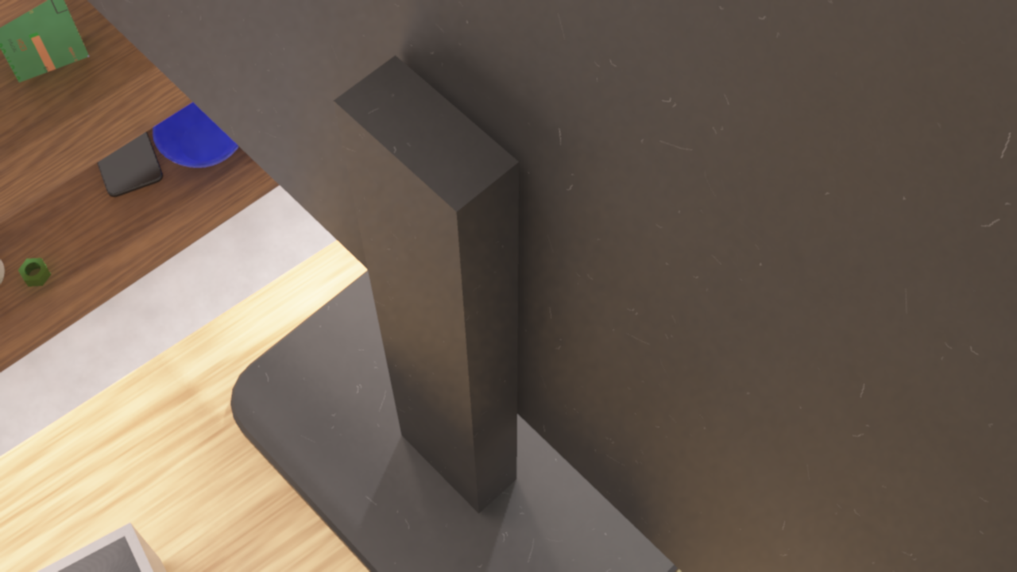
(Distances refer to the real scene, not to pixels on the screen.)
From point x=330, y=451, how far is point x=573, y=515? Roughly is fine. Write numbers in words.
Five inches.

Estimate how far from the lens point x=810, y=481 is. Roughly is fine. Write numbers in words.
Fifteen inches.

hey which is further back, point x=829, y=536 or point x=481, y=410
Point x=481, y=410.

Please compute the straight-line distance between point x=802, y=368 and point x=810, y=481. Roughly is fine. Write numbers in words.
Two inches.

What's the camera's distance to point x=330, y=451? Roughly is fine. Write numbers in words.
Twenty-five inches.

